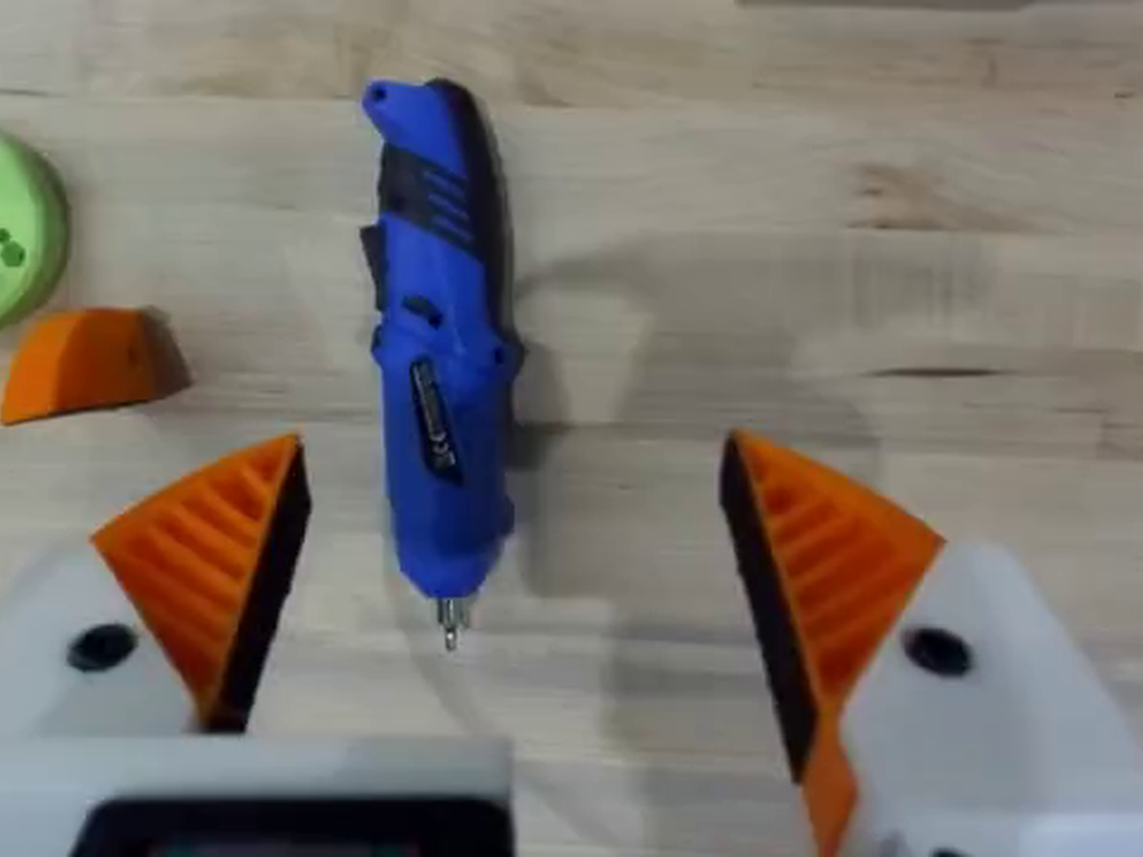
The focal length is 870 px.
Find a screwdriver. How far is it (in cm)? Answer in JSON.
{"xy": [436, 358], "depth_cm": 33.0}
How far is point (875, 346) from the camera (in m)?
0.362
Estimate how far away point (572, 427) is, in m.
0.371
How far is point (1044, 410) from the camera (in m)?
0.361
